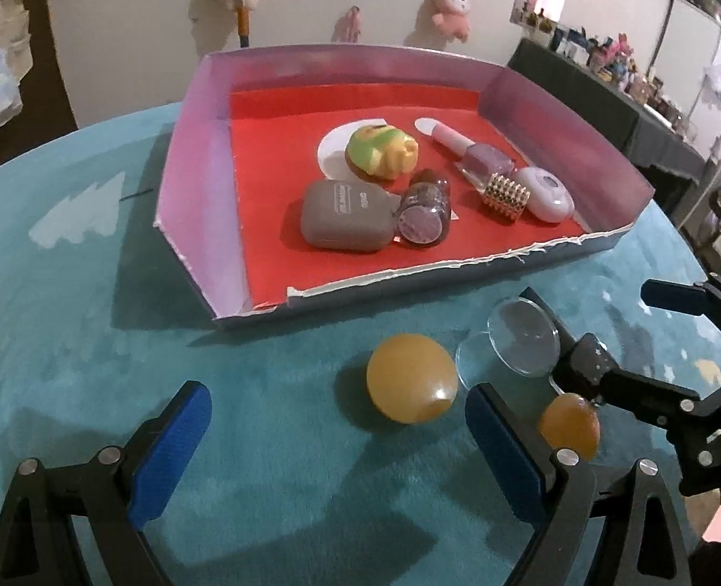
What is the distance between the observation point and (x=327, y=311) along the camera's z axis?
0.155 meters

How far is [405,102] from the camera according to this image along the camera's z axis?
28.5cm

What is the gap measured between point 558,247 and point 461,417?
107mm

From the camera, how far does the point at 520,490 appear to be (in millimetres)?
69

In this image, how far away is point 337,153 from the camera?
0.234 meters

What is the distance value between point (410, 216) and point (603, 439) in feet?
0.548

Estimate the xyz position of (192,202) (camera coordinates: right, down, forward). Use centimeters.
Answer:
(-7.0, -3.9, 12.4)

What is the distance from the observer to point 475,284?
7.00 inches

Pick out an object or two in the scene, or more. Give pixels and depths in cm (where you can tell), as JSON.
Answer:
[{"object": "teal bench", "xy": [72, 327], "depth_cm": 12.7}, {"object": "clear glass dish", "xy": [524, 335]}, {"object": "larger orange ball", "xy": [412, 379], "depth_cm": 12.6}, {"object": "grey case", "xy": [345, 215], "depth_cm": 16.3}]

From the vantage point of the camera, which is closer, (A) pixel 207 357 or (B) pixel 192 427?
(B) pixel 192 427

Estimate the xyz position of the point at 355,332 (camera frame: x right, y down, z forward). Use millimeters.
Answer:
(-2, 18, 153)

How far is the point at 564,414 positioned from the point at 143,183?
0.295 metres

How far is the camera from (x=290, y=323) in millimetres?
150

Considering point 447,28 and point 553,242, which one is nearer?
point 553,242

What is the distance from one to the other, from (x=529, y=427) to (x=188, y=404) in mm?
105

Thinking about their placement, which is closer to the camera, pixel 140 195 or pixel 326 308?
pixel 326 308

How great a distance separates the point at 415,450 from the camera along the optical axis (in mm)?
125

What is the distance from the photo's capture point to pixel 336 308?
156 millimetres
